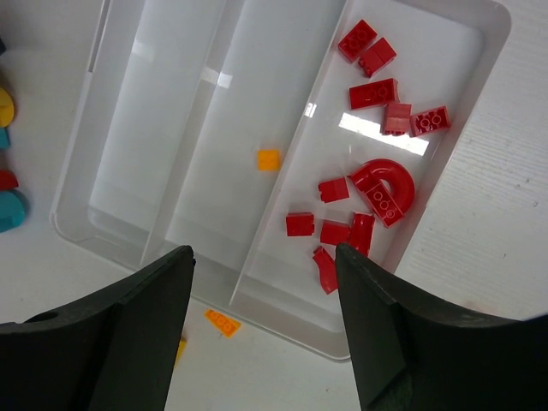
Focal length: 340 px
- side offset from the fingertips to the shallow white plastic tray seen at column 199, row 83: Left by 5.6 cm
